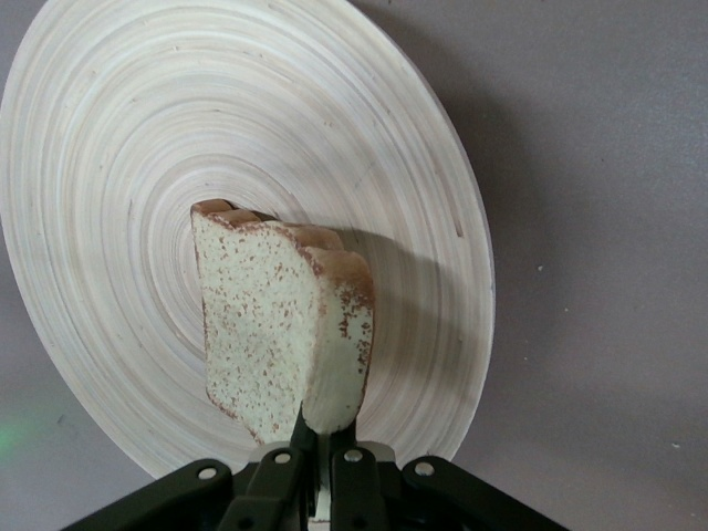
Between the plate at 134,166 and pixel 293,65, the greater distance from the camera belongs to the plate at 134,166.
The straight-line distance between the plate at 134,166 and pixel 439,162 is 179 millimetres.
When pixel 207,426 and pixel 439,162 are compared by distance to the camera, the closer is pixel 439,162.
The distance between the lens and pixel 300,278 is 145 millimetres.
